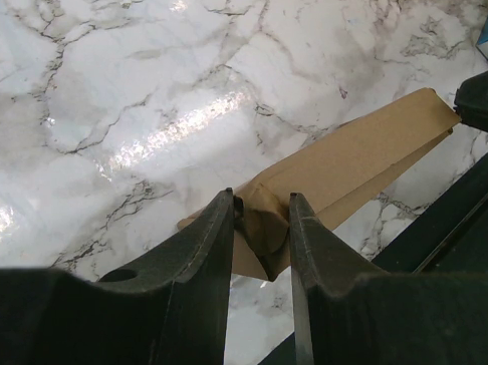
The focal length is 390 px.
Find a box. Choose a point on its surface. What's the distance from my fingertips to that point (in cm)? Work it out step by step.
Where the fingertips would meet: pixel (261, 203), depth ~ 14.9 cm
Box: pixel (356, 164), depth ~ 16.7 cm
Ahead = object depth - fingertip depth = 16.7 - 14.9 = 1.8 cm
Right of the fingertips ~ 4.0 cm
Down from the fingertips ~ -1.4 cm
Total distance = sqrt(ahead**2 + right**2 + down**2) = sqrt(1.8**2 + 4.0**2 + (-1.4)**2) = 4.6 cm
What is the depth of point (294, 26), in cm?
28.3
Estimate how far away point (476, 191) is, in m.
0.333
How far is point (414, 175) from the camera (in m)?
0.303
